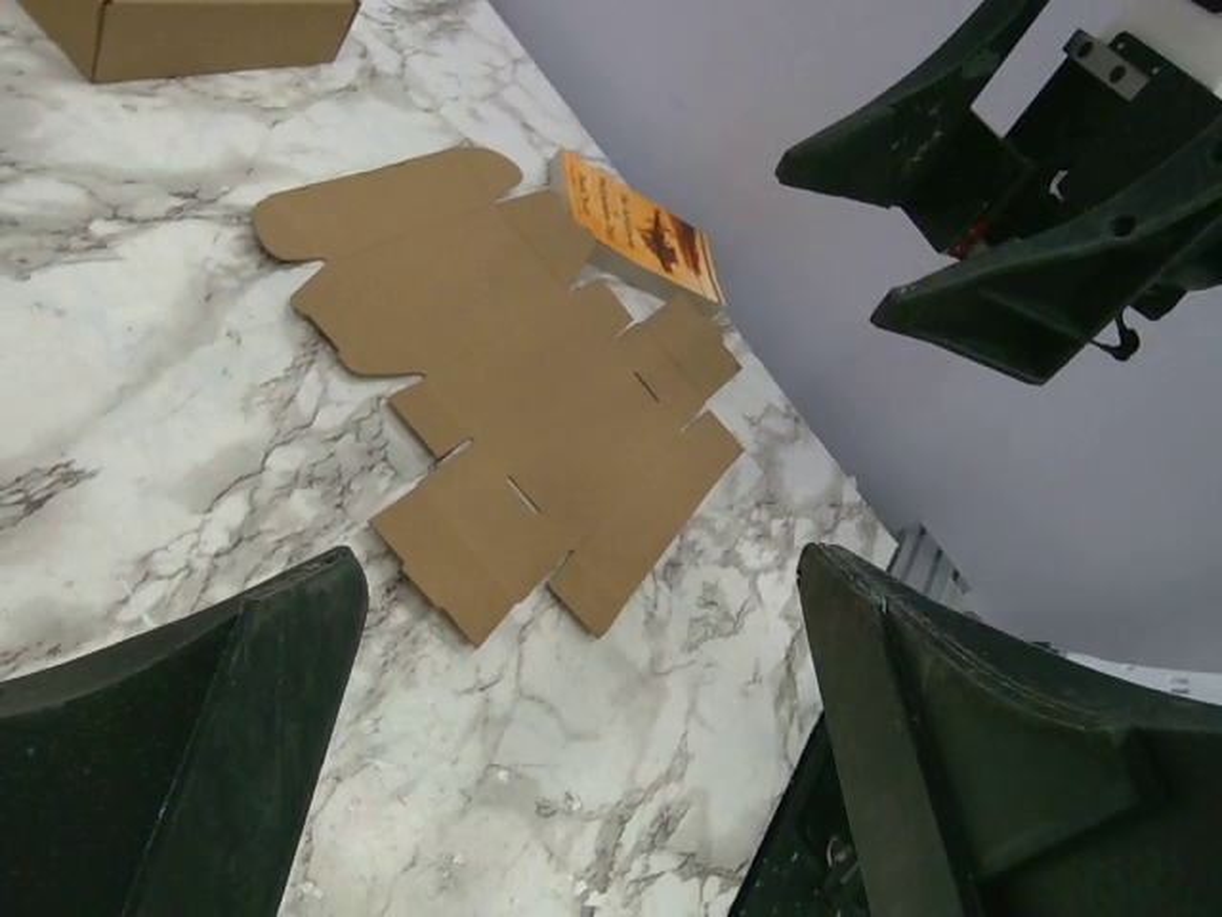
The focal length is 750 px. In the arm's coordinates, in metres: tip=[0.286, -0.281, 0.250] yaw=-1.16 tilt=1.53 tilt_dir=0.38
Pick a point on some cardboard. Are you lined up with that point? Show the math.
Cardboard: pixel (117, 39)
Spot straight below the gripper: (244, 798)
Offset right in the picture ≈ -0.173 m
Offset up in the picture ≈ 0.348 m
Picture right, in the arm's axes = (cos(yaw), sin(yaw)) = (cos(-1.16), sin(-1.16)) = (0.399, -0.917)
Picture up, in the arm's axes = (-sin(yaw), cos(yaw)) = (0.917, 0.399)
Move = offset right × picture right + offset up × picture up = -0.173 × (0.399, -0.917) + 0.348 × (0.917, 0.399) = (0.250, 0.297) m
Target = tip + move = (0.286, -0.281) + (0.250, 0.297) = (0.536, 0.016) m
Distance to move = √(0.250² + 0.297²) = 0.388 m
Lined up (within 0.02 m)? 0.388 ≥ 0.02, so no
